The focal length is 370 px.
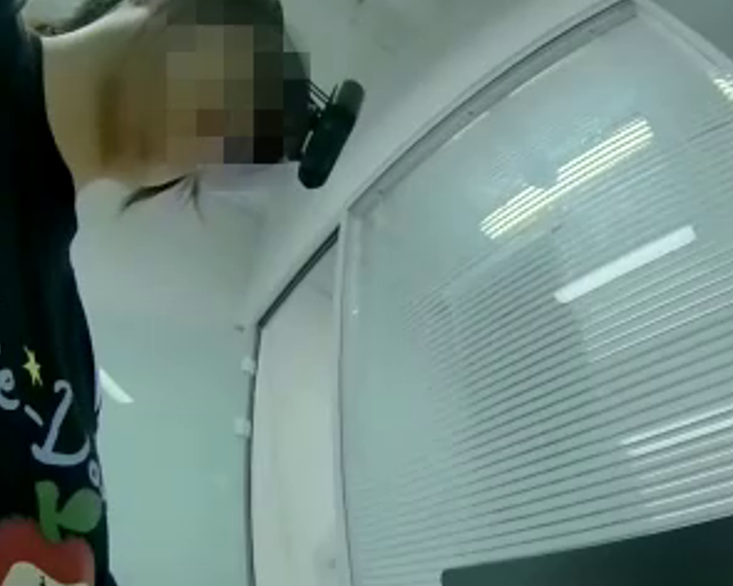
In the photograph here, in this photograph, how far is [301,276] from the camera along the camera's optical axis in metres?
1.878

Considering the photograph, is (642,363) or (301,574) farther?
(301,574)

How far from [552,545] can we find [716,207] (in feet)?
2.025

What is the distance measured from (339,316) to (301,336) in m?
0.464

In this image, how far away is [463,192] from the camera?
1.040 meters

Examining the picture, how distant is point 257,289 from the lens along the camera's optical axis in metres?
2.232

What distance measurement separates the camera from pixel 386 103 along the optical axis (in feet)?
6.060

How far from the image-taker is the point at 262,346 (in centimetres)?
206.4

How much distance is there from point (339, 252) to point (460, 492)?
103.7 cm

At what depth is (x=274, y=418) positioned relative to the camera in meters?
1.655

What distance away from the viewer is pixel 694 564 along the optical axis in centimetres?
22.8

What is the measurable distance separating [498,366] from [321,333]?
0.941 metres

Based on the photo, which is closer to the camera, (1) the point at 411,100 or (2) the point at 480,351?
(2) the point at 480,351

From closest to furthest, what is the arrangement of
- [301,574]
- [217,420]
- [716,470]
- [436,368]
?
[716,470] → [436,368] → [301,574] → [217,420]

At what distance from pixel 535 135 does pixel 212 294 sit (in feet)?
6.085

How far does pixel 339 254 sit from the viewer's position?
58.11 inches

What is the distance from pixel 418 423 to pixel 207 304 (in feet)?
5.612

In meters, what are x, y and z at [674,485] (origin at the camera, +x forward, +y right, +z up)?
(0.321, 0.384, -0.231)

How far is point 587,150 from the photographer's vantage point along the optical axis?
2.416ft

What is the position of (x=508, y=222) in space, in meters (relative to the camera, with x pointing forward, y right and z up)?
(0.833, 0.301, 0.171)

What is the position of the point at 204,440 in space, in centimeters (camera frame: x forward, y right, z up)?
(169.6, -76.1, -60.1)

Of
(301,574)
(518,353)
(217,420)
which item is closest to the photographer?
(518,353)

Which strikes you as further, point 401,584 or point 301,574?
point 301,574
